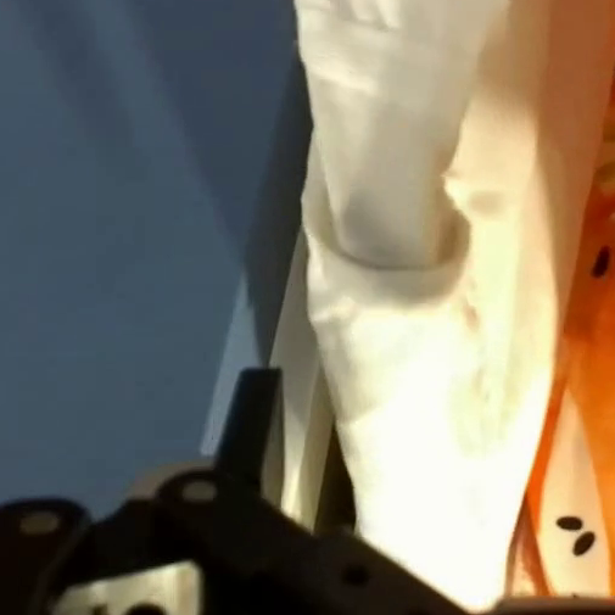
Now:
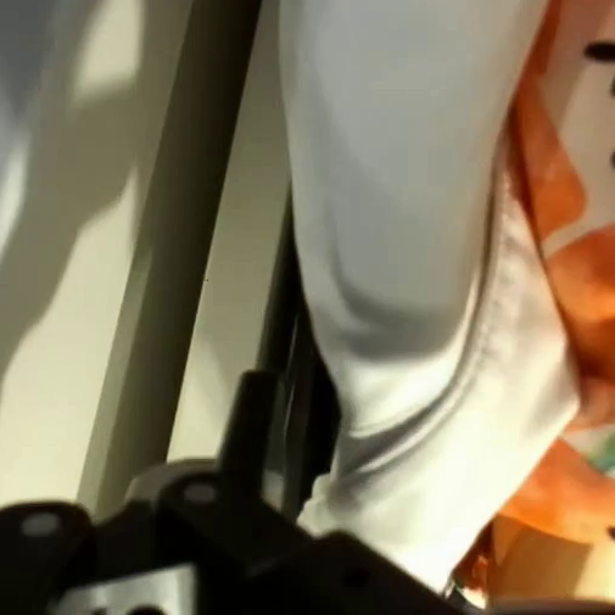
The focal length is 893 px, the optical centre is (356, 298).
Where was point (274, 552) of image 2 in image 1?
on the gripper
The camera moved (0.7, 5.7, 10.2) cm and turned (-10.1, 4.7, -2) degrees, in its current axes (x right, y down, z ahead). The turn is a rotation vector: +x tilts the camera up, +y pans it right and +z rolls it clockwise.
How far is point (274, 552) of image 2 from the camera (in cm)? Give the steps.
Match in image 1: it moves with the camera, so can't triangulate
Depth ~ 9.9 cm
